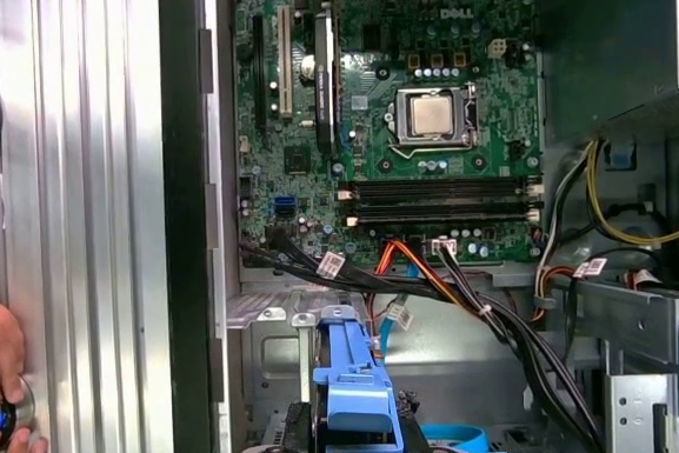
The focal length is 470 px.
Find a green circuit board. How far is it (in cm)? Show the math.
Position in the image: (428, 32)
Edges: (236, 117), (538, 114)
Size in the image = sqrt((538 - 236)^2 + (117 - 114)^2) = 302 px
Actual size ≈ 24.3 cm
Depth = focal length * actual size / size in the image = 470 * 24.3 / 302 = 37.8 cm
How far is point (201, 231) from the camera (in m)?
0.222
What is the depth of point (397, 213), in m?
0.366
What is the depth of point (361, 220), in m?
0.362
